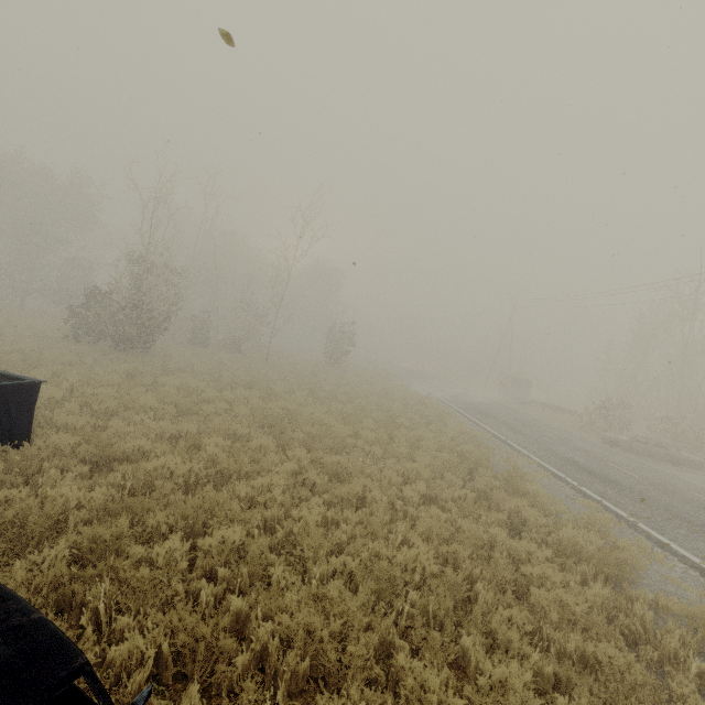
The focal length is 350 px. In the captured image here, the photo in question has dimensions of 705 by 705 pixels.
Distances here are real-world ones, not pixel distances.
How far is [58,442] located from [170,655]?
5.39 m

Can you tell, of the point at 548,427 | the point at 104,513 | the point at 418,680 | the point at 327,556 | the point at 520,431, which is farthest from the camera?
the point at 548,427

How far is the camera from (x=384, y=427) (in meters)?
13.8

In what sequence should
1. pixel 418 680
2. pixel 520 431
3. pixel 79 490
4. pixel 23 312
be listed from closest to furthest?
1. pixel 418 680
2. pixel 79 490
3. pixel 520 431
4. pixel 23 312

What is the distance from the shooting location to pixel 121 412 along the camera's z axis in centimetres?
1019

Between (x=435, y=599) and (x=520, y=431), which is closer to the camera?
(x=435, y=599)

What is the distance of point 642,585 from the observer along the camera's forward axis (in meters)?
6.39

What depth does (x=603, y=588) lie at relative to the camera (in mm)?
5824

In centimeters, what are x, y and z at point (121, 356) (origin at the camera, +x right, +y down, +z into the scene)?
(-1149, 19, 1755)

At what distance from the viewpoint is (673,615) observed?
18.7 ft

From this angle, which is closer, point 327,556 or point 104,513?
point 327,556

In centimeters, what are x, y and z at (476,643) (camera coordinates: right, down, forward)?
(146, 344, 416)

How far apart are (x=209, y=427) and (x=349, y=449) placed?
418 cm

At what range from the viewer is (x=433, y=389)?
3175 centimetres

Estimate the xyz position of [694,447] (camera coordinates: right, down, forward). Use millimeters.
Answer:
(19694, 5486, 20297)

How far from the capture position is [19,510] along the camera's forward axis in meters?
4.69

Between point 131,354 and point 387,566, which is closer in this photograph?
point 387,566

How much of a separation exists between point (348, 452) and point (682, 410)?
2682 centimetres

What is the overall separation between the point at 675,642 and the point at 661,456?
61.3 ft
